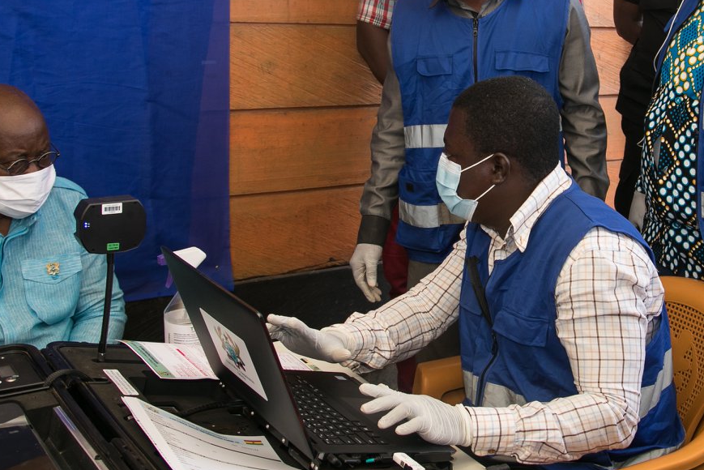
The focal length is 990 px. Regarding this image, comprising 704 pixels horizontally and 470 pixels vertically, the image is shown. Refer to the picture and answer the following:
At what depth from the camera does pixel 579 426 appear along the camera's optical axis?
66.9 inches

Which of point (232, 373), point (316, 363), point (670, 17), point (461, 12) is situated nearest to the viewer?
point (232, 373)

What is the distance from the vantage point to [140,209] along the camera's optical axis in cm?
186

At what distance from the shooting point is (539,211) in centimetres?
189

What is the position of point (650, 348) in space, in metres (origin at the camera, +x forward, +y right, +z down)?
(1.86, 0.57, 0.22)

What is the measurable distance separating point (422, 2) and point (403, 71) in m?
0.20

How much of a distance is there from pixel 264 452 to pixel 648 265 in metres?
0.78

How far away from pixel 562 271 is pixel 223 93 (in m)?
1.71

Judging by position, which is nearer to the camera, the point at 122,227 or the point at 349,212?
the point at 122,227

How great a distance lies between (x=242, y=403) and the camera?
1.73 metres

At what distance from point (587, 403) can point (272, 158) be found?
1890mm

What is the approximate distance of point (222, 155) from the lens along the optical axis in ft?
10.7

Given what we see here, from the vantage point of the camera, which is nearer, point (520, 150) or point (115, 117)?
point (520, 150)

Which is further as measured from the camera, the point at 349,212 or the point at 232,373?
the point at 349,212

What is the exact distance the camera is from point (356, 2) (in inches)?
134

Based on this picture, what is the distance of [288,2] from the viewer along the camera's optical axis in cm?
329

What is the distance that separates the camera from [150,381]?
69.6 inches

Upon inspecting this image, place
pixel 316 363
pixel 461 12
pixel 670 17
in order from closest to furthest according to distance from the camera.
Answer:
1. pixel 316 363
2. pixel 461 12
3. pixel 670 17

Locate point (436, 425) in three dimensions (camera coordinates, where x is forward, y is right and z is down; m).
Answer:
(1.64, 0.14, 0.31)

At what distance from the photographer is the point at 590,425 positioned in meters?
1.70

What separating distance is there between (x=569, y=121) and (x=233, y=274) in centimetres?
131

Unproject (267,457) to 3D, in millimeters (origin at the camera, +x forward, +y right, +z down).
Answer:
(1523, -120, 325)

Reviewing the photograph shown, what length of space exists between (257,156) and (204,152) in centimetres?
19
